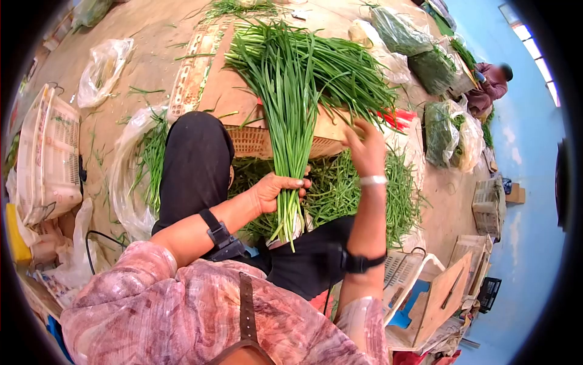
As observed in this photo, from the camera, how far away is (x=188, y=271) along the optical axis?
201 millimetres

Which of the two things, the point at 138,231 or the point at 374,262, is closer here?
the point at 374,262

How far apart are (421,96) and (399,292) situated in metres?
1.430

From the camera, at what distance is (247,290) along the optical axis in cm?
22.1

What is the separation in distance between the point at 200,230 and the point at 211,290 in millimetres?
135

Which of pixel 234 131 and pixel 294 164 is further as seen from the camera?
pixel 234 131

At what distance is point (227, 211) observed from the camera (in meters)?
0.328

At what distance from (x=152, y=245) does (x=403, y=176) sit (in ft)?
3.774

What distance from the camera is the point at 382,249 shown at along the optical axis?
28.8 cm

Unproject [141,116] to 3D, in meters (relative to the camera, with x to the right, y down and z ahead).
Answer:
(-0.603, -0.284, 0.559)

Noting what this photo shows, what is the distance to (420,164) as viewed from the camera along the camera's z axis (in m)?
1.008

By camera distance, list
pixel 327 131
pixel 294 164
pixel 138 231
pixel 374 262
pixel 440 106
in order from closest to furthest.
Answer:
pixel 374 262 < pixel 294 164 < pixel 327 131 < pixel 138 231 < pixel 440 106

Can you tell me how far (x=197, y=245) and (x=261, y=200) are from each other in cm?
15.0

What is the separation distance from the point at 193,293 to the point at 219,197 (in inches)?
8.98

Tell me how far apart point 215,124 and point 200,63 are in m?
0.259

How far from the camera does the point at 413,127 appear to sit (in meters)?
1.011

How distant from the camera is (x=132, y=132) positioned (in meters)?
0.565

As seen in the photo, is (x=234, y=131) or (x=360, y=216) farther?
(x=234, y=131)

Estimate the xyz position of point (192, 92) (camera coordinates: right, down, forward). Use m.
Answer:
(-0.245, -0.240, 0.399)

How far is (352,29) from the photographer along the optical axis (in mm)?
891

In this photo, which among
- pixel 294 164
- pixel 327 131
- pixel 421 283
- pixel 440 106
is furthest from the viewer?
pixel 440 106

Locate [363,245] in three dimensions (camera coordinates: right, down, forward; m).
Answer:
(0.134, 0.106, 0.292)

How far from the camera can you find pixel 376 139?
0.291m
